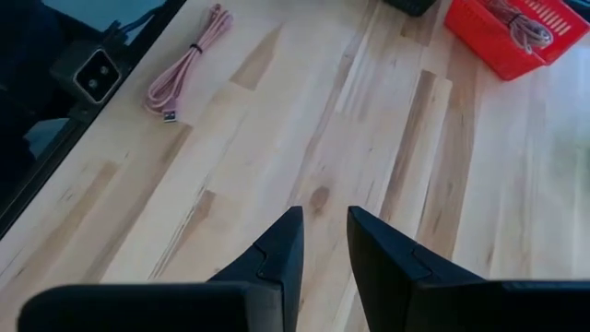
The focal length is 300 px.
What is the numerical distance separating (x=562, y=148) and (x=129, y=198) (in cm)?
51.9

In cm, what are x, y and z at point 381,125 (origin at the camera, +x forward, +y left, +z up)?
(35.8, -9.6, 4.8)

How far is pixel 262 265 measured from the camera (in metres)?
0.064

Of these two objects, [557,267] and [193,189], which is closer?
[193,189]

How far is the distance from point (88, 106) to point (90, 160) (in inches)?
2.30

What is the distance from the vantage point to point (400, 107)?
37.1 cm

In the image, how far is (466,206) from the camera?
0.338 meters

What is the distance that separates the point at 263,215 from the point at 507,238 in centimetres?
27.3

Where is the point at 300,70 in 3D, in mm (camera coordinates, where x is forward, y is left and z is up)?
(370, 0, 119)

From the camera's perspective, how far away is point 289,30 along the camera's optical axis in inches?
15.29

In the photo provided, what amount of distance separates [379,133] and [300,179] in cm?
11.3

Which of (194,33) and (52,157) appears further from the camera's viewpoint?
(194,33)

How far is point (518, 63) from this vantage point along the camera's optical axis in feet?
1.226

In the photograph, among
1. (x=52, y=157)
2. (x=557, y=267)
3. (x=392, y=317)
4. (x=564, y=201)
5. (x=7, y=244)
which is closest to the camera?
(x=392, y=317)

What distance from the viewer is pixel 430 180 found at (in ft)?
1.124

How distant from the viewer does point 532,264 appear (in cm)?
32.5

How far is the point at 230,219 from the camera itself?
300mm

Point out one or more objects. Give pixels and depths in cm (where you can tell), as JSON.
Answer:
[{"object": "red basket", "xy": [513, 33], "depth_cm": 35.6}, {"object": "coiled pink cable", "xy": [182, 71]}]
